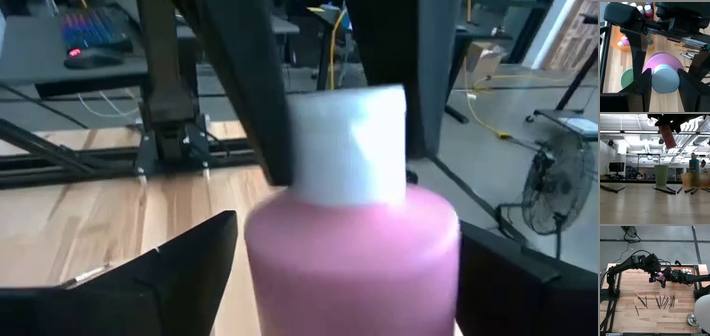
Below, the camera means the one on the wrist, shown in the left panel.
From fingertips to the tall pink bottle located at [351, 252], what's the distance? About 52 mm from the tall pink bottle located at [351, 252].
